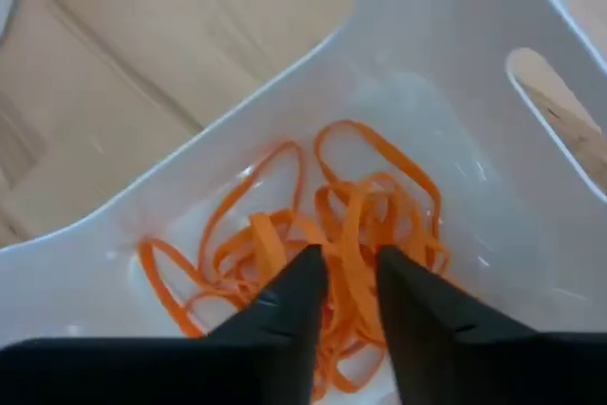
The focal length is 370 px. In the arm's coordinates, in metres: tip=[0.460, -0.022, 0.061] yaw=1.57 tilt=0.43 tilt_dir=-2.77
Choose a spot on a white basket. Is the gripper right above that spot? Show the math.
White basket: pixel (565, 258)
Where the gripper would land: (362, 248)
Offset right in the picture ≈ 0.090 m
Offset up in the picture ≈ -0.005 m
Picture right, in the arm's axes = (cos(yaw), sin(yaw)) = (cos(1.57), sin(1.57)) = (0.001, 1.000)
Picture up, in the arm's axes = (-sin(yaw), cos(yaw)) = (-1.000, 0.001)
Move = offset right * picture right + offset up * picture up = 0.090 * (0.001, 1.000) + (-0.005) * (-1.000, 0.001) = (0.005, 0.090) m
New position = tip + move = (0.460, -0.022) + (0.005, 0.090) = (0.465, 0.068) m
Length of the move = sqrt(0.005^2 + 0.090^2) = 0.090 m
Lined up (within 0.02 m)? 0.090 >= 0.02, so no
